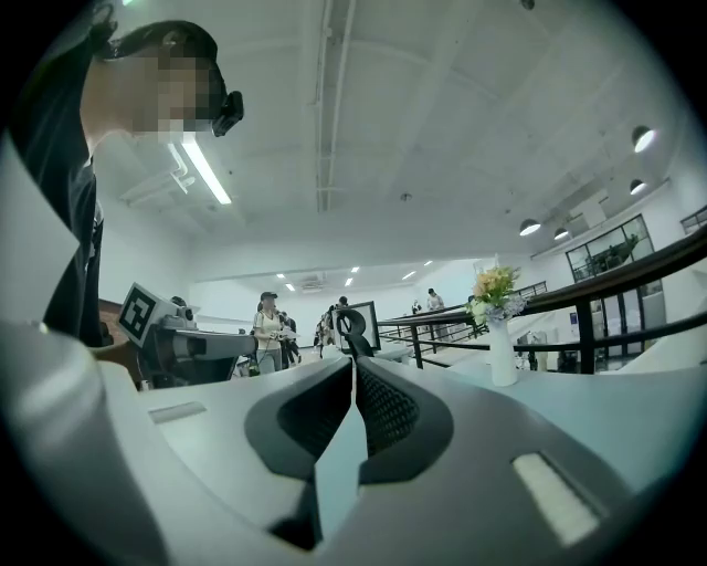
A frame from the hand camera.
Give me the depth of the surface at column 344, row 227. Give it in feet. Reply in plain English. From the lens, the surface at column 344, row 227 is about 11.0 feet away.
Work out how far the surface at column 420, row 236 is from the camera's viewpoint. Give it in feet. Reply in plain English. The distance from the camera to the surface at column 420, row 236 is 11.5 feet.
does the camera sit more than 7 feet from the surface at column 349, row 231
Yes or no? yes
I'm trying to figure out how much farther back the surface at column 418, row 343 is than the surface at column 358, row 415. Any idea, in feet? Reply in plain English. How much farther the surface at column 418, row 343 is than the surface at column 358, row 415 from the camera: 3.5 feet.
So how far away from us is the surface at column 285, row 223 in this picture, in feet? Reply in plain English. The distance from the camera to the surface at column 285, row 223 comes out to 10.5 feet.
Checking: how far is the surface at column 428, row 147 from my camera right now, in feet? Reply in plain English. The picture puts the surface at column 428, row 147 at a depth of 7.4 feet.
